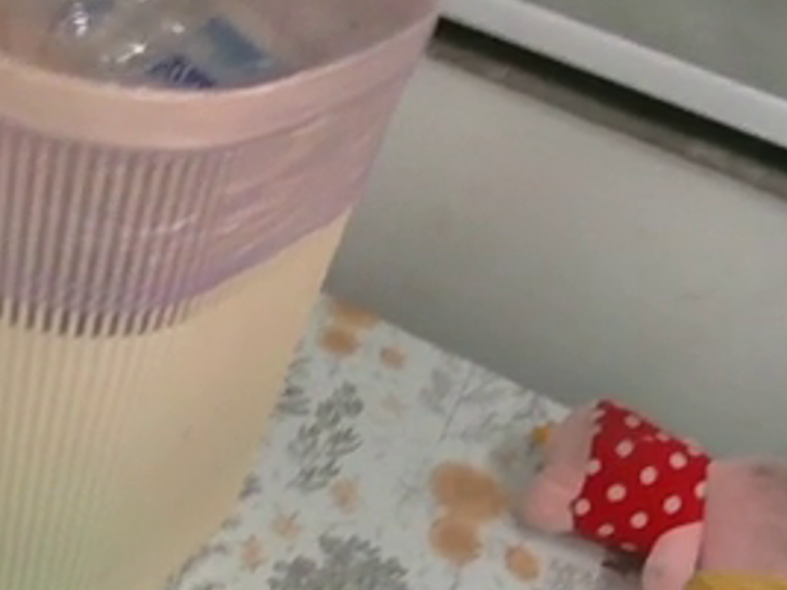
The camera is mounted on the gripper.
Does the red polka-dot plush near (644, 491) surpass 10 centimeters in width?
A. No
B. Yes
A.
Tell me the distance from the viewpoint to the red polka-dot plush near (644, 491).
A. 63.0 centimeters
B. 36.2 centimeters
A.
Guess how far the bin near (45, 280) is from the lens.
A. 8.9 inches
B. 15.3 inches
B.
